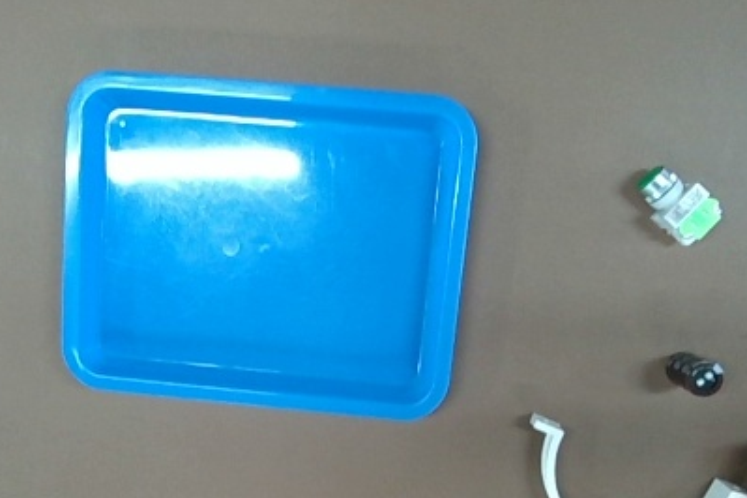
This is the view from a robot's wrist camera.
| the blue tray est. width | 33.1 centimetres |
